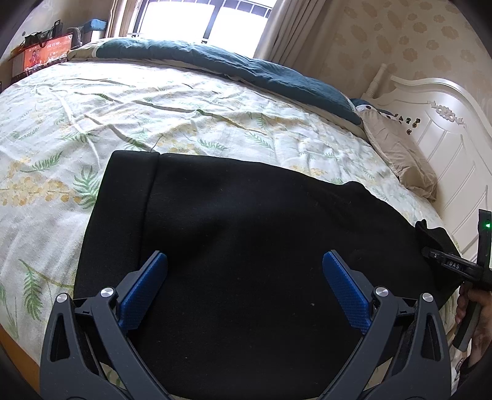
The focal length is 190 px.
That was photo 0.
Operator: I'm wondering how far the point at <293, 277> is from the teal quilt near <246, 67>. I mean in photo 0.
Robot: 30.0 inches
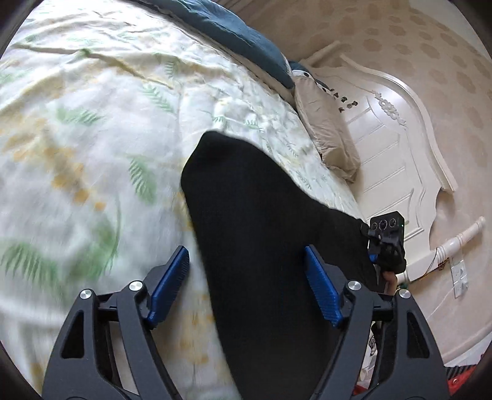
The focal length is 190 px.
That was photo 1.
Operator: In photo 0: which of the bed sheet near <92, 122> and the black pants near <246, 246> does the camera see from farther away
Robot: the bed sheet
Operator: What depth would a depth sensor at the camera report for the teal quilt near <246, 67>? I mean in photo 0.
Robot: 24.5 inches
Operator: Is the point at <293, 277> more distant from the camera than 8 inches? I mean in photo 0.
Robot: no
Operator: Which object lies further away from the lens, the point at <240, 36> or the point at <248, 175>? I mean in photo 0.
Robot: the point at <240, 36>
